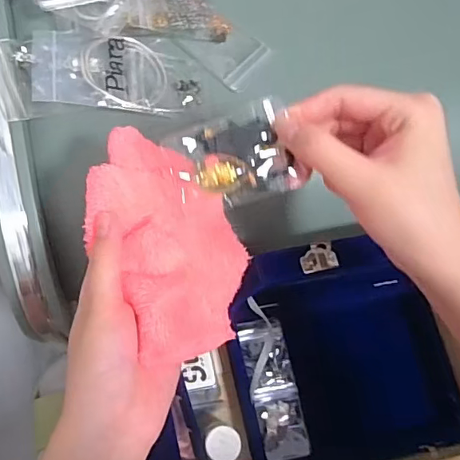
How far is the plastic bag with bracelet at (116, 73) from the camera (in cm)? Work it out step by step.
Opposite edges: (30, 68), (201, 81)
Real size ≈ 12.4 cm
Size in pixels = √((201 − 30)² + (81 − 68)²) = 171 px
Focal length ≈ 510 px
Depth = focal length × real size / size in pixels = 510 × 12.4 / 171 = 37.0 cm
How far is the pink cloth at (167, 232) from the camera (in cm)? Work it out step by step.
Opposite edges: (111, 131), (215, 348)
Real size ≈ 13.8 cm
Size in pixels = √((215 − 111)² + (348 − 131)²) = 241 px
Depth = focal length × real size / size in pixels = 510 × 13.8 / 241 = 29.2 cm
